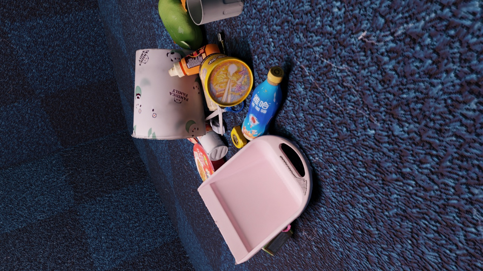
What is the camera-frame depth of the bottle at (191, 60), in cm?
93.1
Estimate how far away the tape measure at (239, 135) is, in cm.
99.3
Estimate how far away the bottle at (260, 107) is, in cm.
76.3
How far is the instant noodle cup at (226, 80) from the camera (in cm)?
85.7
